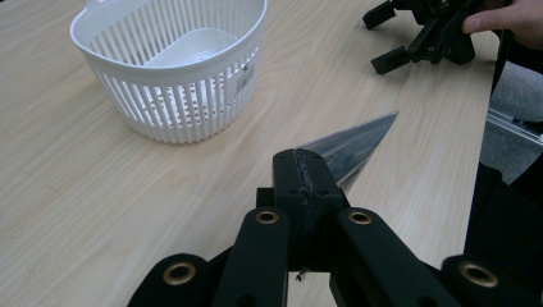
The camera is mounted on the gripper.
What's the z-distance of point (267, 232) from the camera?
Looks like 6.7 centimeters.
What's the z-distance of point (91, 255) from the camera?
Looks like 21.0 centimeters.
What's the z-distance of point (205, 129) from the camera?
Looks like 25.6 centimeters.
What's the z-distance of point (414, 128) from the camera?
Looks like 31.1 centimeters.
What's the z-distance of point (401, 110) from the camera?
Looks like 32.5 centimeters.
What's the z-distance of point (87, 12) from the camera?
Looks like 20.5 centimeters.
